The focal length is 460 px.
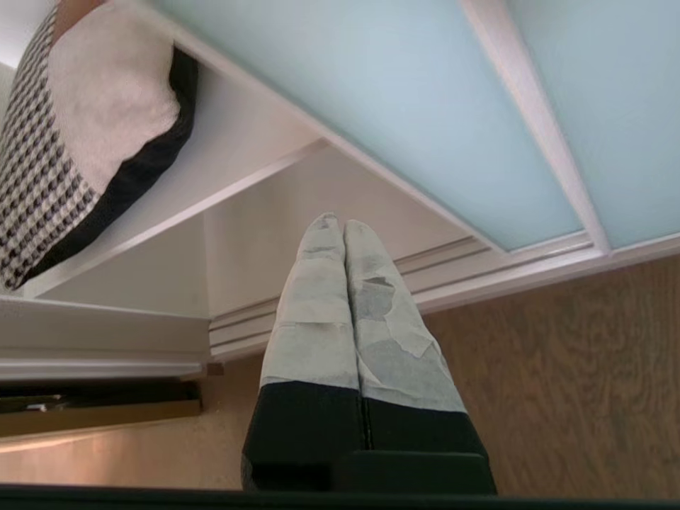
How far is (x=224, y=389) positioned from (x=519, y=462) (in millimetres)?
696

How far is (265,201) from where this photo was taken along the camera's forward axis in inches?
43.13

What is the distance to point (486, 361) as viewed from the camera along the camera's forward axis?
854mm

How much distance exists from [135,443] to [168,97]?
124.8 cm

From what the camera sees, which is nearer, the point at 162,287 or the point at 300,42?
the point at 300,42

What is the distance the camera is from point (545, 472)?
2.561 feet

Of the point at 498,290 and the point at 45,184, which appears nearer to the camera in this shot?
the point at 45,184

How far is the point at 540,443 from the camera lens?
0.79 meters

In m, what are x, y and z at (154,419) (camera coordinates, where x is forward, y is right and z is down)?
(1.059, -0.451, 0.396)

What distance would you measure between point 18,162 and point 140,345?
50.0 centimetres

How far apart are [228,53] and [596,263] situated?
0.68m

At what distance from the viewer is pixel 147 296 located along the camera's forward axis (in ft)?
3.19

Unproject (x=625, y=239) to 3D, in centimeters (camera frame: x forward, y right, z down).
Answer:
(64.6, 37.6, -2.0)

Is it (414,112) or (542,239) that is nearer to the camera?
(414,112)

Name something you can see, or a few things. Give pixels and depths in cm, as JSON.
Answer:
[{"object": "sliding door", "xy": [394, 106], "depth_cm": 30.2}, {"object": "floor", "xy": [586, 369], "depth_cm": 76.6}, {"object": "shelf", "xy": [239, 163], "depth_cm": 48.4}]

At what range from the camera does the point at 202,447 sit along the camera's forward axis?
1.18 metres

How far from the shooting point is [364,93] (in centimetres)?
28.3

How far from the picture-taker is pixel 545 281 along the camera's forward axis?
0.80 m
